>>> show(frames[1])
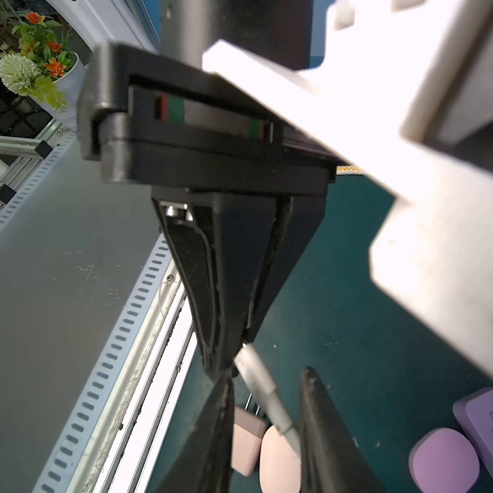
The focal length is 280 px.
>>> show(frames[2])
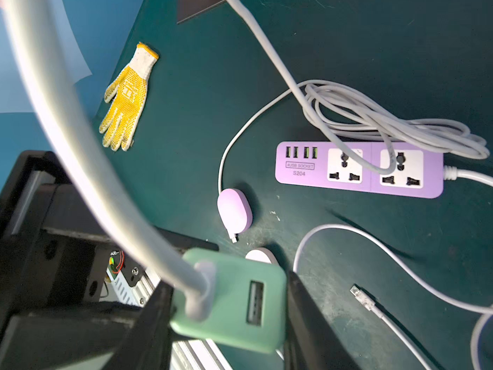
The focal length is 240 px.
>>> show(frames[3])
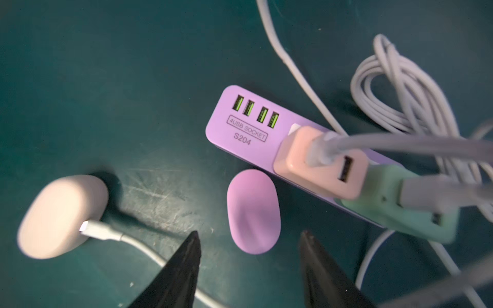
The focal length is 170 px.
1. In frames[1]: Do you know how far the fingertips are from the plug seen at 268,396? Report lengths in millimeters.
15
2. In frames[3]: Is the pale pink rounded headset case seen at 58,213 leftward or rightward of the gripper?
left
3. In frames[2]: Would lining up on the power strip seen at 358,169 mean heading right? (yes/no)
yes
